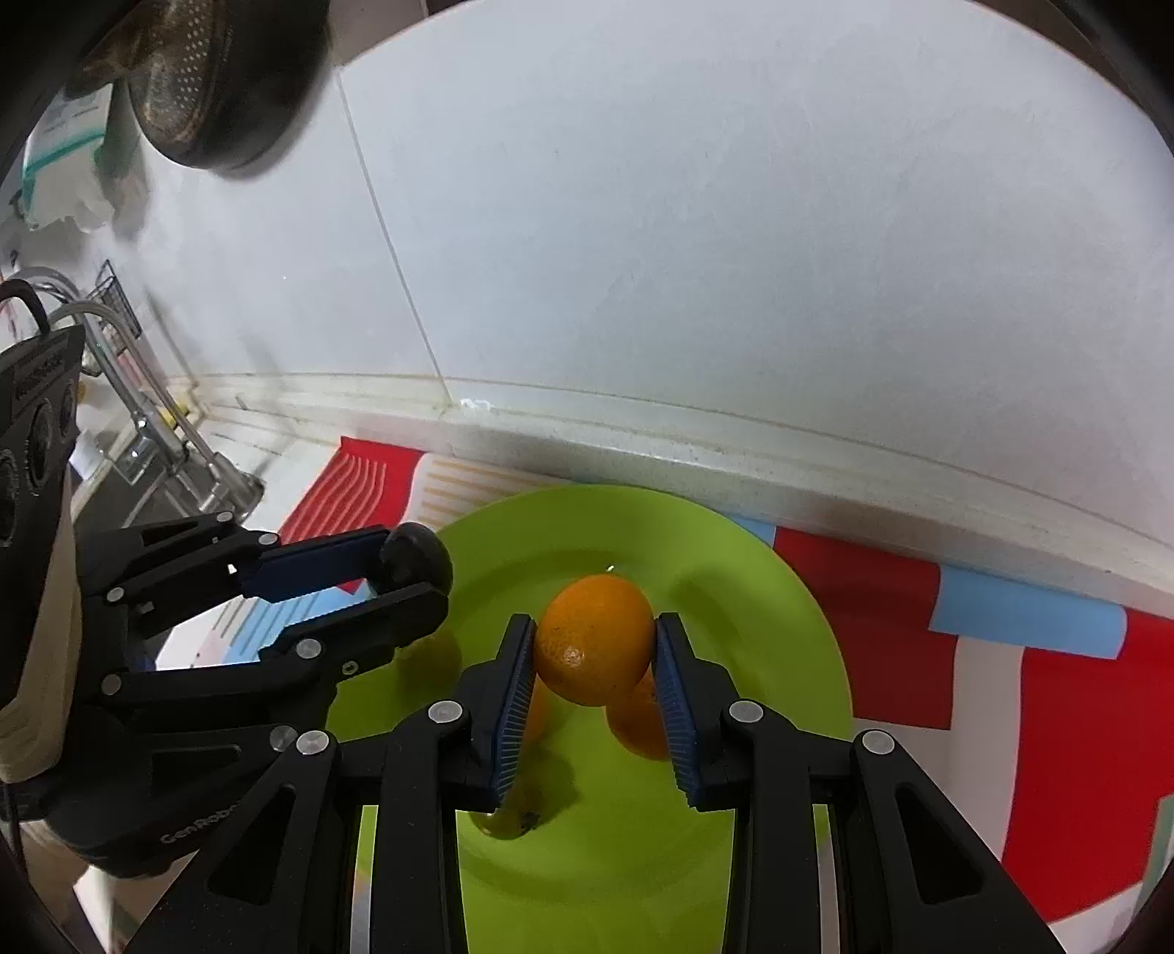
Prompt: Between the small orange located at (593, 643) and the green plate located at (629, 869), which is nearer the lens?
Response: the small orange

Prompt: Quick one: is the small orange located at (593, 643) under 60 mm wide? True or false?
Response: true

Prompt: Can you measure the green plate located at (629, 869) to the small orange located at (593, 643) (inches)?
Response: 4.1 in

